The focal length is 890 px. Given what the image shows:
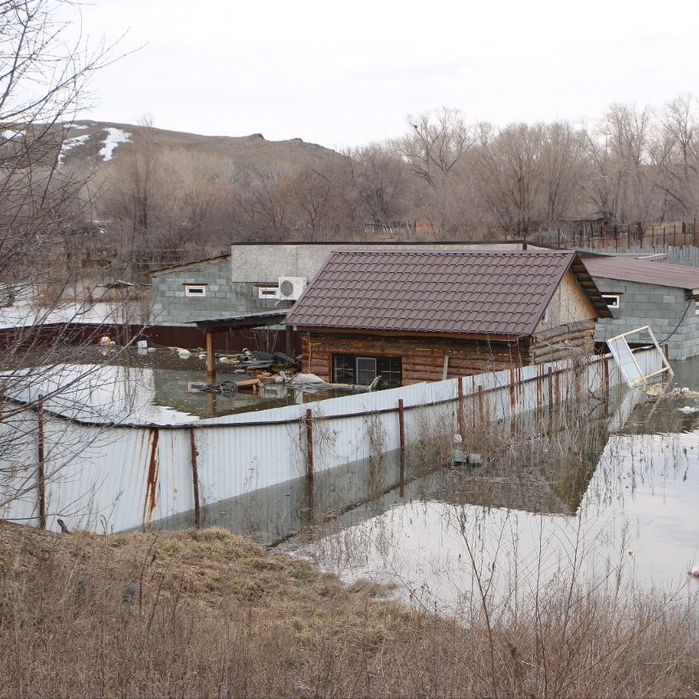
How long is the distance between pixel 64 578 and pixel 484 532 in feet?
19.4

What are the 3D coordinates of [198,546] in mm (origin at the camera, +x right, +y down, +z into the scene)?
(-1760, 2295, 10336)

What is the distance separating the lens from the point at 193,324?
3478cm

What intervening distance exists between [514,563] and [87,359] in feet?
18.3

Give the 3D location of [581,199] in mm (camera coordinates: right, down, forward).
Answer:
(20308, -13155, 77875)

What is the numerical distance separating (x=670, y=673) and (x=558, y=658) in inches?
41.7

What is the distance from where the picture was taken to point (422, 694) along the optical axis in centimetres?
555

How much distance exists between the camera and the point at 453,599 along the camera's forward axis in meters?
9.43

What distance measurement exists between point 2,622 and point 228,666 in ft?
7.33

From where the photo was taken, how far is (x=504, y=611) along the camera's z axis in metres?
7.20

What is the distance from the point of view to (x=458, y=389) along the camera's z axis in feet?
56.3

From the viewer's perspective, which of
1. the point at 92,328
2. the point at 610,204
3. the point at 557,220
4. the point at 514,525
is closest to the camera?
the point at 514,525

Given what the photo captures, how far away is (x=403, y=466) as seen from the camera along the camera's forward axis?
51.7 feet

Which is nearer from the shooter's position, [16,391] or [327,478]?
[16,391]

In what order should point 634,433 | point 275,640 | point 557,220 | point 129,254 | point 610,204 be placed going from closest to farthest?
1. point 275,640
2. point 129,254
3. point 634,433
4. point 557,220
5. point 610,204

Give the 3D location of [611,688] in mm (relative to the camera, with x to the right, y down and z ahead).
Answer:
(1637, 2113, 5539)

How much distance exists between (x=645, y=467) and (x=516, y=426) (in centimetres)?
301

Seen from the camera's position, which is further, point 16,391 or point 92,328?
point 92,328

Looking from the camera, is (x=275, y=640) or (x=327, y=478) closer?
(x=275, y=640)

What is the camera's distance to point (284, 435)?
14.1 m

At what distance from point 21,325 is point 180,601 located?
287 centimetres

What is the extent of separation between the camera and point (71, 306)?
8.55m

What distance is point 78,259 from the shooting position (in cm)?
742
